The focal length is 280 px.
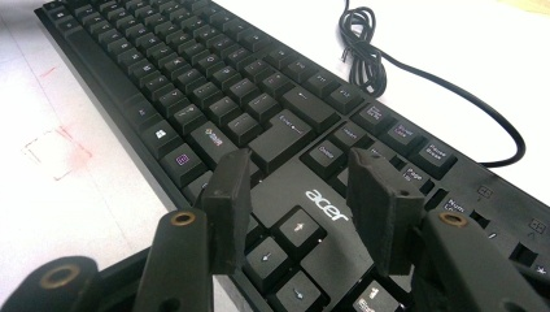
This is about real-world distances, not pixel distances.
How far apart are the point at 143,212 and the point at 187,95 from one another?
0.253 ft

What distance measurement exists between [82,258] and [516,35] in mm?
350

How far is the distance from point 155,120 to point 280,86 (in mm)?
78

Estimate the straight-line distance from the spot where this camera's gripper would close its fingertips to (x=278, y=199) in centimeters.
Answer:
2.8

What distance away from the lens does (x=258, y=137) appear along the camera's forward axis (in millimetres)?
154

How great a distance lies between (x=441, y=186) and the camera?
0.447 ft

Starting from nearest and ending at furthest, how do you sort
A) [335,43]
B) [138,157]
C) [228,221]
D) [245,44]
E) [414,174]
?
[228,221] → [414,174] → [138,157] → [245,44] → [335,43]

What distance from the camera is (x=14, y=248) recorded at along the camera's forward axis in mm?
141

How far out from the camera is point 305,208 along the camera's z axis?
133 mm

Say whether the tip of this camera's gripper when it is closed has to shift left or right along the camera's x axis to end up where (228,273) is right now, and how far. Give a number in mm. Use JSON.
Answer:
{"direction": "left", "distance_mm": 21}

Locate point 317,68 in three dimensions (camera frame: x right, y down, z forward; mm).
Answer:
(29, -59, 190)

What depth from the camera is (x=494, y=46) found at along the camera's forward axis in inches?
9.64

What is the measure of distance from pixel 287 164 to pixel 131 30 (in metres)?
0.180

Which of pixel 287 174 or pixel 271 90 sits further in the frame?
pixel 271 90

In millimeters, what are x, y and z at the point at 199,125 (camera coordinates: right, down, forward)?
(-44, -17, 165)

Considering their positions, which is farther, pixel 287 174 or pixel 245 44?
pixel 245 44

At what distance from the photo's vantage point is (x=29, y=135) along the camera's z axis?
187mm

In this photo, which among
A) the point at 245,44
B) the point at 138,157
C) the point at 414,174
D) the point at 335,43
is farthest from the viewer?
the point at 335,43

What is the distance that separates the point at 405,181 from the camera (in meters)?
0.076

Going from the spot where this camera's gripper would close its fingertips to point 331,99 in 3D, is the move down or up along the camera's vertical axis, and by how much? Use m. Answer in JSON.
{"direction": "up", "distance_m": 0.040}

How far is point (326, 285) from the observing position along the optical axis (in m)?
0.113

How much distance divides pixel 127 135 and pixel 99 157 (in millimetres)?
27

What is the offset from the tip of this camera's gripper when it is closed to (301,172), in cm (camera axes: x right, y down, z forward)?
(0.5, 0.2, 3.2)

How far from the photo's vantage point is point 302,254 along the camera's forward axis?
120 mm

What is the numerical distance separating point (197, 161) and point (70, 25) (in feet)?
0.641

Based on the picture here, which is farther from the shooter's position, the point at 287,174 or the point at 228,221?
the point at 287,174

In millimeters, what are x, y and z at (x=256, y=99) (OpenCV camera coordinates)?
(-11, -34, 170)
